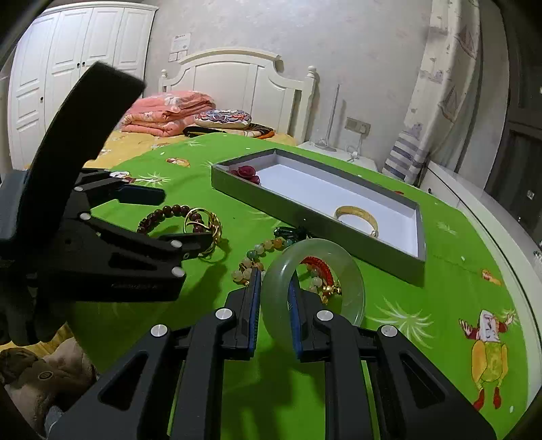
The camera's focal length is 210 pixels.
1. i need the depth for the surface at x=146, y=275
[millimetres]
It's roughly 88 mm from the lens.
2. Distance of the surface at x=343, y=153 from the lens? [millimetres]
Close to 1256 mm.
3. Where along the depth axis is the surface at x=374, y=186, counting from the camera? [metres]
I'd estimate 0.324 m.
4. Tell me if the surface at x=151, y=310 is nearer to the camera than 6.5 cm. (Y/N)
N
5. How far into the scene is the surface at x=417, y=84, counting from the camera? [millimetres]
Somewhere near 786 mm.
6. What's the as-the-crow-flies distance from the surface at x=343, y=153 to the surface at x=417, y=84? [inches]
27.5 in
